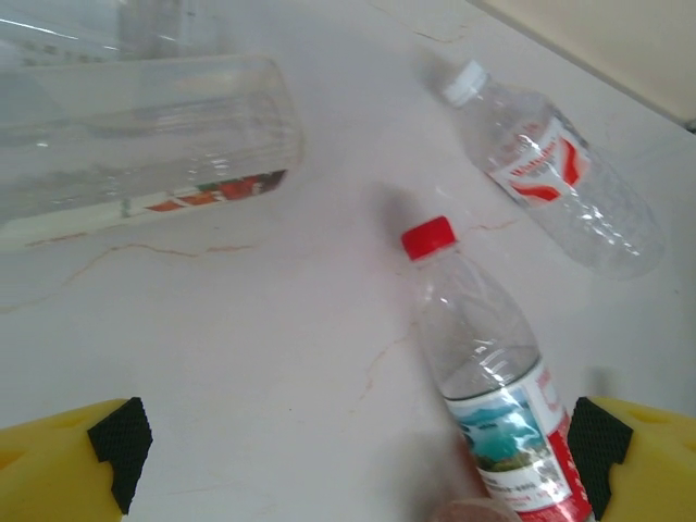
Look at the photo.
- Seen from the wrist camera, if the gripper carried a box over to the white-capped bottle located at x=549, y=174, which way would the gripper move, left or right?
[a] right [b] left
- [a] right
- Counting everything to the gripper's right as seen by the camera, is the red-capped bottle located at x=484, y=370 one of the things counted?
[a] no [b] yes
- [b] yes
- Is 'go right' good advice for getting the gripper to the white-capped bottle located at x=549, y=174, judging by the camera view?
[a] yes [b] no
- [a] yes
